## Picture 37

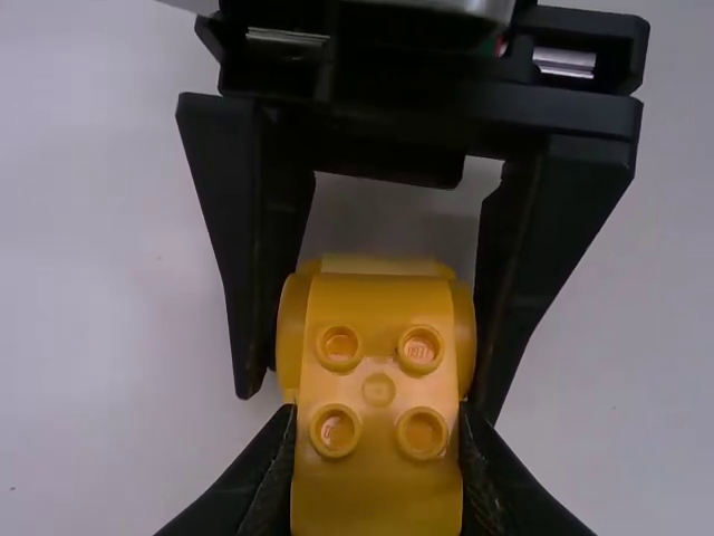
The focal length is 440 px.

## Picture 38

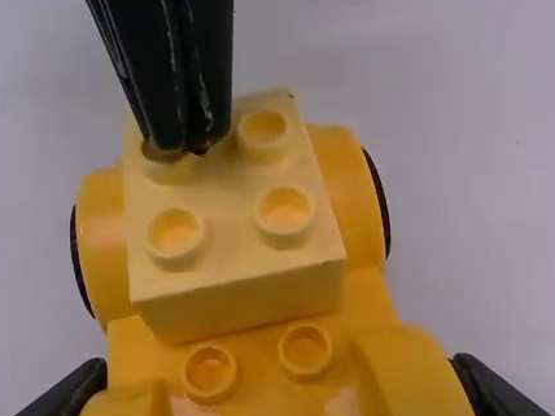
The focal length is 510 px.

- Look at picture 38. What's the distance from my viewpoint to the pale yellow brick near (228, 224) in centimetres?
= 8.0
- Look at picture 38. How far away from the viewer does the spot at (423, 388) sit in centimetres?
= 7.4
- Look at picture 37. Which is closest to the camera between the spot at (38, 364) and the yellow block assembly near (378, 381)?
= yellow block assembly near (378, 381)
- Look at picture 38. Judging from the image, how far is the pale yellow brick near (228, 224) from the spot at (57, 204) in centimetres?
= 7.1
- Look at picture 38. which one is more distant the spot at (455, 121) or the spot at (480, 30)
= spot at (480, 30)
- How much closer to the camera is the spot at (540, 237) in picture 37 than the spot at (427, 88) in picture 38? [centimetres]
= 5.1
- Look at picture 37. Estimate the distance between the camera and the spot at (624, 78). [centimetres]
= 9.4
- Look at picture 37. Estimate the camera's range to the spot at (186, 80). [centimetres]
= 19.3
